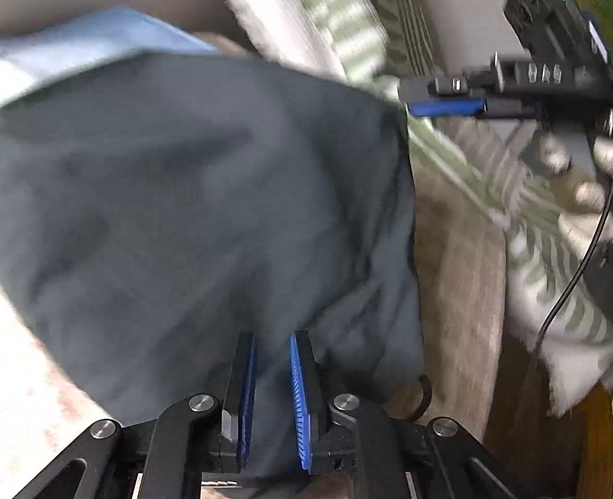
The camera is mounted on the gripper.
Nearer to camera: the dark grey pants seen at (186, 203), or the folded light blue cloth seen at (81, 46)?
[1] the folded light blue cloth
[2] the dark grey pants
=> [2]
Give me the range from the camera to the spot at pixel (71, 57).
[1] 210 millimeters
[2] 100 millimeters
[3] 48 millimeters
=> [1]
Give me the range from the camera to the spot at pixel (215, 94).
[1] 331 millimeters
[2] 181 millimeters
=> [2]
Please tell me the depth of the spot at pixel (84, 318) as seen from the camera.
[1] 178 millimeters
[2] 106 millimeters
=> [2]
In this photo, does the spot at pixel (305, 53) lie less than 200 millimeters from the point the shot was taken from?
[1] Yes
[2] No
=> [2]
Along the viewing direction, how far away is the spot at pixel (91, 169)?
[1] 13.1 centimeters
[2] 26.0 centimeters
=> [1]
